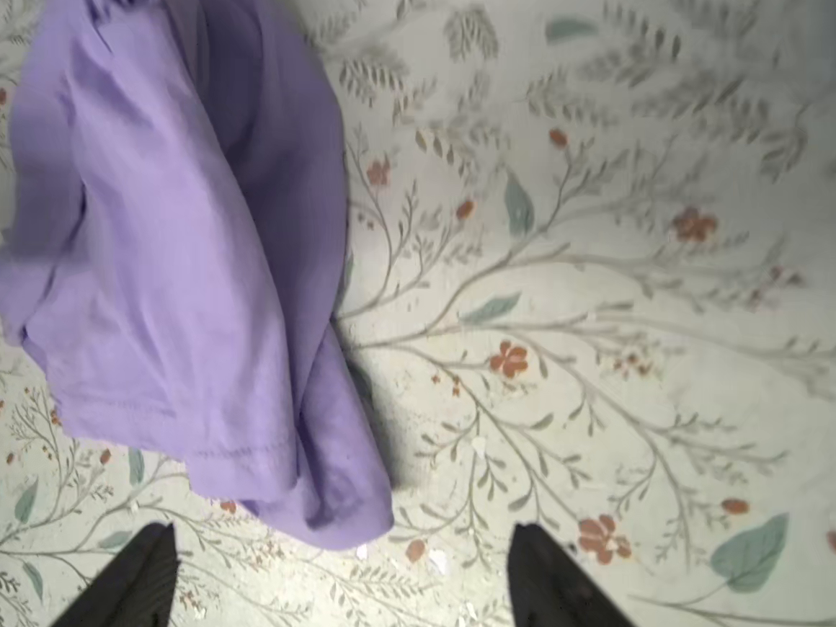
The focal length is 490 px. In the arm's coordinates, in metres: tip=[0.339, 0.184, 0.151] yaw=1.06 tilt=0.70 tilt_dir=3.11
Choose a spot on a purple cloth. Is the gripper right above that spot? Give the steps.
Purple cloth: at (159, 280)
Spot straight below the gripper: (450, 431)
Error right in the picture ≈ -0.108 m
Error up in the picture ≈ 0.063 m
Picture right, in the arm's axes = (cos(yaw), sin(yaw)) = (cos(1.06), sin(1.06)) = (0.489, 0.872)
Picture up, in the arm's axes = (-sin(yaw), cos(yaw)) = (-0.872, 0.489)
Move = error right × picture right + error up × picture up = -0.108 × (0.489, 0.872) + 0.063 × (-0.872, 0.489) = (-0.108, -0.063) m
New position = tip + move = (0.339, 0.184) + (-0.108, -0.063) = (0.231, 0.121) m
Distance to move = √((-0.108)² + (-0.063)²) = 0.125 m
Lined up (within 0.02 m)? 0.125 ≥ 0.02, so no
